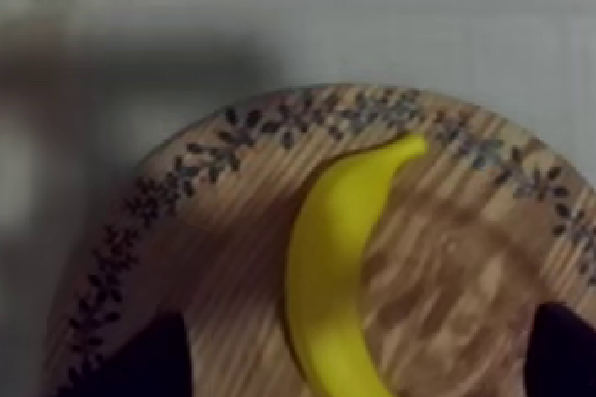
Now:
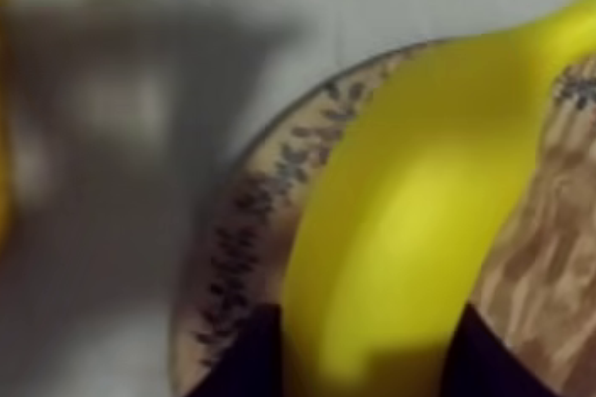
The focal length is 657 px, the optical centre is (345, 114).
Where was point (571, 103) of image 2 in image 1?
[468, 161]
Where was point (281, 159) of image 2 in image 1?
[173, 170]
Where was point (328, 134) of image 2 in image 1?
[220, 154]
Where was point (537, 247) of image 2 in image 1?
[416, 298]
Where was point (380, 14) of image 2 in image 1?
[293, 52]
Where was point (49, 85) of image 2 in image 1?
out of view
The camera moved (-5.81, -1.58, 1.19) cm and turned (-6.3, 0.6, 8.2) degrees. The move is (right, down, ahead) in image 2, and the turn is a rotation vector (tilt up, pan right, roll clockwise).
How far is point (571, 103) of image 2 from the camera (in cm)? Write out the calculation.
In image 1: (468, 161)
Lens distortion: too large to triangulate
Depth by eye ≈ 34.0 cm
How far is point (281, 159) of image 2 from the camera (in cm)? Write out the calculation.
In image 1: (173, 170)
Lens distortion: small
Corrected for the turn = (173, 170) rotated by (6.3, -0.6, -8.2) degrees = (171, 122)
Shift in x = 171 - 281 = -110 px
Pixels from centre = 171 - 345 = -174 px
Depth = (focal length × move right - pixels from centre × move ahead) / shift = (657 × (-5.81) - (-174) × 1.19) / (-110) = (-3817.17 - (-207.06)) / (-110) = -3610.11 / (-110) = 32.8 cm
